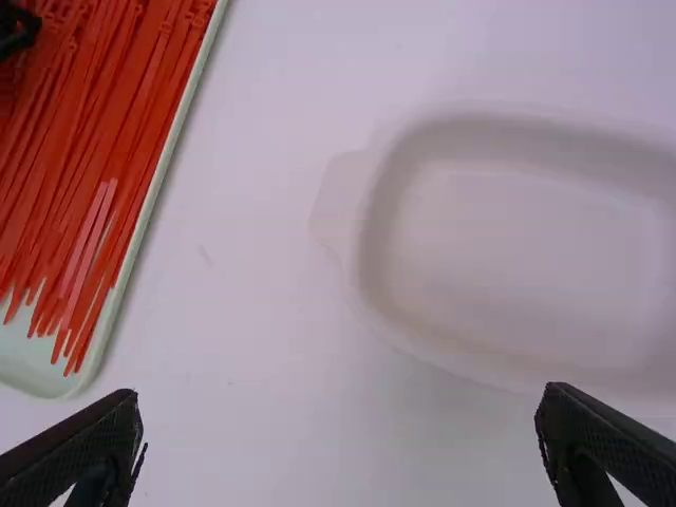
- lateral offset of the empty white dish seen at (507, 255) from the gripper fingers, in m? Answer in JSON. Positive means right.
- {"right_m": 0.098}
